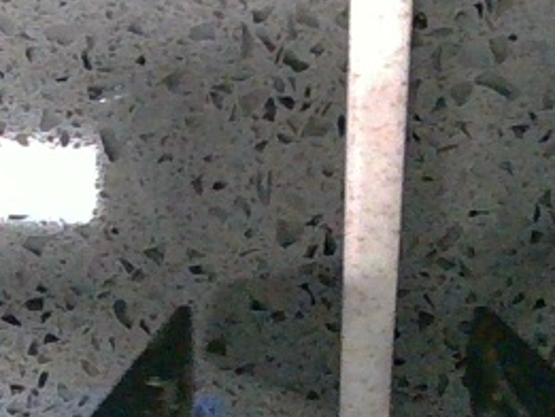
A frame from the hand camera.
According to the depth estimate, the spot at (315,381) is 4.2 inches from the camera.
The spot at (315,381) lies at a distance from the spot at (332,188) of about 1.0 inches.
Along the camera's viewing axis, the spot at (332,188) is 3.9 inches out.
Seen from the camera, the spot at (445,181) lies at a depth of 3.9 inches.
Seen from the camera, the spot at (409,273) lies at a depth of 4.1 inches.
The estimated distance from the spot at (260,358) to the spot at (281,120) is 1.2 inches.
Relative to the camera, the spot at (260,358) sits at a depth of 4.2 inches.
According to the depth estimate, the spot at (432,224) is 4.0 inches from the camera.
